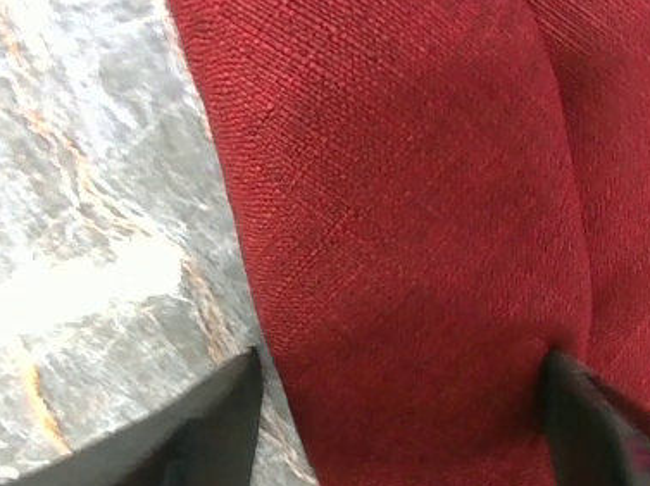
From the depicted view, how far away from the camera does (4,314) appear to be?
0.152 meters

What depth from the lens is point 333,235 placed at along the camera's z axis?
0.123 metres

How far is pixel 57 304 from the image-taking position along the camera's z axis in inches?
5.95

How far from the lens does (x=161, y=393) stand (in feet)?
0.517

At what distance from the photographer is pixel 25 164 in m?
0.143

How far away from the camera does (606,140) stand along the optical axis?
0.138 meters

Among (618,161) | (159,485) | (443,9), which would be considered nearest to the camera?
(159,485)

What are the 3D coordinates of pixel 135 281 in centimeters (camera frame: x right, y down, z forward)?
(-4.0, 0.8, 15.0)

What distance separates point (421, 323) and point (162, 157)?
0.204 feet

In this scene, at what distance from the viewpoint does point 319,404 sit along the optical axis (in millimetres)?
135

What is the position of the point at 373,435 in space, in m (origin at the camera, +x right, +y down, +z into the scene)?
(0.010, 0.039, 0.135)

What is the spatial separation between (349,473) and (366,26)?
88mm

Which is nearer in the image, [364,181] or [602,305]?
[364,181]

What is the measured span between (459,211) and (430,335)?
0.97 inches

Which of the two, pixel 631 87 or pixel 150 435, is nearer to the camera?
pixel 150 435

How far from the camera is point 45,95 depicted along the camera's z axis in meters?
0.139

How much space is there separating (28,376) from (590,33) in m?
0.140

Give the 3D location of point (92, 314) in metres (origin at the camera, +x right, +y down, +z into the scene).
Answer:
(-0.050, 0.016, 0.152)

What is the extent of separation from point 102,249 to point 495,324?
8.3 cm

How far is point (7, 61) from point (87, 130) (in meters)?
0.018

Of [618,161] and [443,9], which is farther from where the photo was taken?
[618,161]

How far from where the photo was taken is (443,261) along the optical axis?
125 mm

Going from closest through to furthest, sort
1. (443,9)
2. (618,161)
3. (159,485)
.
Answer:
(159,485)
(443,9)
(618,161)
